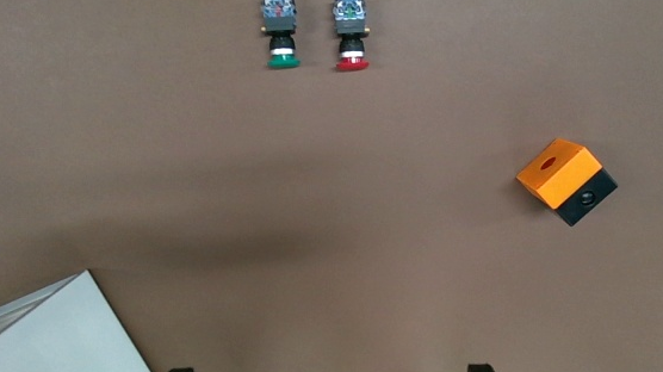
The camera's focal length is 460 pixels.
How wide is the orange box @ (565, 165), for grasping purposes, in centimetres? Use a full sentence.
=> The orange box @ (565, 165) is roughly 7.4 cm across.
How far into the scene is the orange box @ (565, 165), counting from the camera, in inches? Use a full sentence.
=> Measured from the camera, the orange box @ (565, 165) is 20.4 in away.
